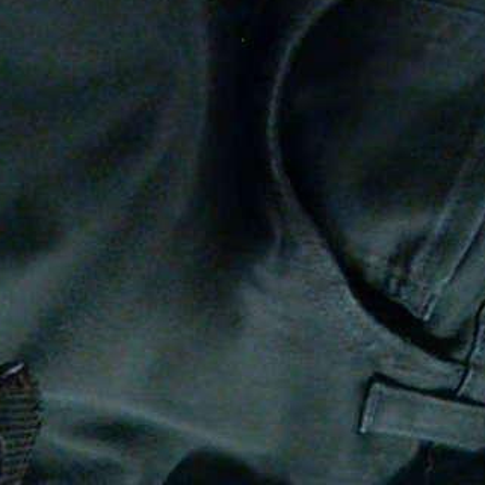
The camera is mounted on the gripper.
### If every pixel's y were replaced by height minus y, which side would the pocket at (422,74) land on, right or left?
Right

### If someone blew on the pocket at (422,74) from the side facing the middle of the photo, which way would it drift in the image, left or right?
Right

